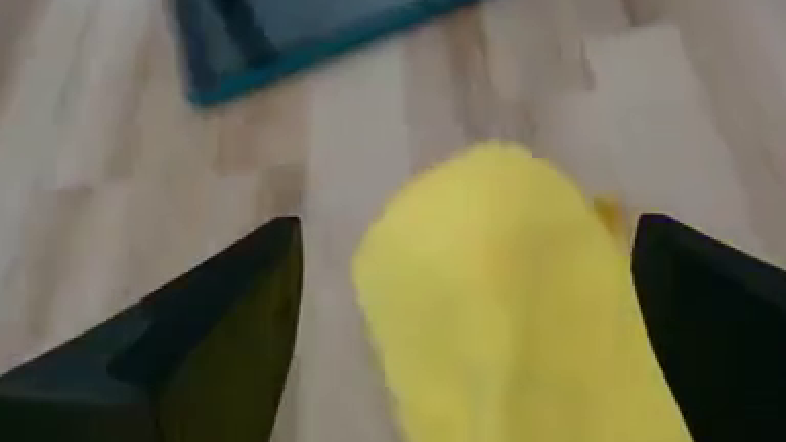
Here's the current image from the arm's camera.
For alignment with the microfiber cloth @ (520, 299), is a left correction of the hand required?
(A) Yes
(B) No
(B) No

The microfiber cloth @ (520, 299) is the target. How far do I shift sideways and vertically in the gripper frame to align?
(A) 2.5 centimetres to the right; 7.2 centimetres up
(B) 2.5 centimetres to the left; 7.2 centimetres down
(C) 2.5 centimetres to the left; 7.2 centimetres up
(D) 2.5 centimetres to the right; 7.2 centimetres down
(D) 2.5 centimetres to the right; 7.2 centimetres down

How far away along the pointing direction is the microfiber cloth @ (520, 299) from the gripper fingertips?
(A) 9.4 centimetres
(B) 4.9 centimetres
(A) 9.4 centimetres

